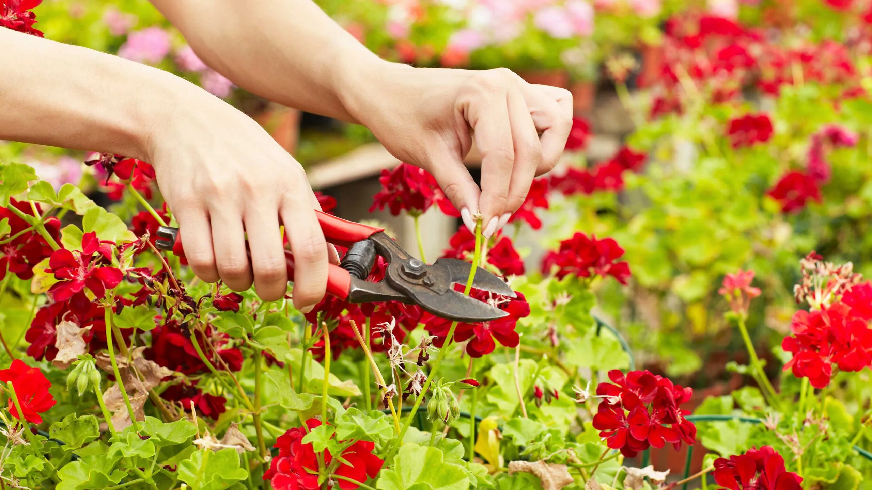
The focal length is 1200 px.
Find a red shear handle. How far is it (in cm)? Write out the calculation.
Location: (333, 270)
Edge pixels: (173, 246), (351, 275)
Apparent size = sqrt((351 - 173)^2 + (275 - 246)^2) = 180 px
Real size: about 9.5 cm
Depth = focal length * real size / apparent size = 1200 * 9.5 / 180 = 63.3 cm
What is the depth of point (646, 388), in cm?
68.6
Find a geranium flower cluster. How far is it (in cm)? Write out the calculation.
Location: (643, 412)
Edge pixels: (599, 404), (695, 425)
Apparent size = sqrt((695 - 599)^2 + (425 - 404)^2) = 98 px
Real size: about 5.6 cm
Depth = focal length * real size / apparent size = 1200 * 5.6 / 98 = 68.6 cm
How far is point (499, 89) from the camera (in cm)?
68.6
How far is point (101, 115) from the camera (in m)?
0.616
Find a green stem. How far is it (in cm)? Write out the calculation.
Location: (444, 346)
Edge pixels: (390, 458), (480, 221)
Apparent size = sqrt((480 - 390)^2 + (458 - 221)^2) = 254 px
Real size: about 13.9 cm
Depth = focal length * real size / apparent size = 1200 * 13.9 / 254 = 65.7 cm
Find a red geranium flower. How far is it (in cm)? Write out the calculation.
Location: (483, 329)
Edge pixels: (431, 334), (528, 315)
Apparent size = sqrt((528 - 431)^2 + (334 - 315)^2) = 99 px
Real size: about 5.9 cm
Depth = focal length * real size / apparent size = 1200 * 5.9 / 99 = 71.5 cm
